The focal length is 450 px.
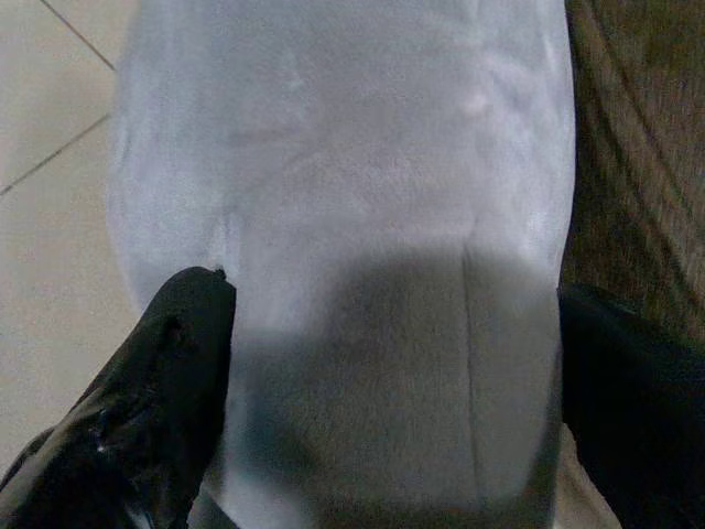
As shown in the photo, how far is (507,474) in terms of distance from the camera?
6.8 centimetres

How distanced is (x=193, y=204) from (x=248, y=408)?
0.052 metres

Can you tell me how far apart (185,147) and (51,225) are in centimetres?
45.2

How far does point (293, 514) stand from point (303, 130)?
0.065 m

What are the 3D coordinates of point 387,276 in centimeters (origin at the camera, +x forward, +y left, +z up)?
(6.9, -0.5, -0.2)

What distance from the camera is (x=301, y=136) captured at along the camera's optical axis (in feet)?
0.275

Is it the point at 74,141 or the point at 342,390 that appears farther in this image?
the point at 74,141

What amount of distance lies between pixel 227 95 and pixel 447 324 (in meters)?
0.064

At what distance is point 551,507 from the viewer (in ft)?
0.236

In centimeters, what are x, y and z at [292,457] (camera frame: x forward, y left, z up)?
(6.8, 0.9, -3.0)

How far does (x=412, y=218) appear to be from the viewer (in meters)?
0.071

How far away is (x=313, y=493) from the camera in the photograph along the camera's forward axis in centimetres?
6.8

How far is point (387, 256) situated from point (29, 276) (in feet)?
1.647

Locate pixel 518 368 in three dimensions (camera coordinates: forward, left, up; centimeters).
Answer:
(7.1, -2.6, -1.7)

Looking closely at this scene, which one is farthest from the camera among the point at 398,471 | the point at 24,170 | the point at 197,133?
the point at 24,170

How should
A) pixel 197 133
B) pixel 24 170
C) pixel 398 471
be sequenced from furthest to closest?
pixel 24 170
pixel 197 133
pixel 398 471

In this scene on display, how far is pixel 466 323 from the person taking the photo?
2.70 inches

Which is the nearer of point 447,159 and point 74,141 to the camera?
point 447,159

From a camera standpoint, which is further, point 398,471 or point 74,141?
point 74,141

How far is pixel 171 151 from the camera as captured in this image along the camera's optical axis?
0.108 m

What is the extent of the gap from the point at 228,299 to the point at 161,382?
0.071ft

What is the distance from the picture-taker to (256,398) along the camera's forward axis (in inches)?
2.79

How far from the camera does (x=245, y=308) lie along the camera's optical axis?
0.078 metres
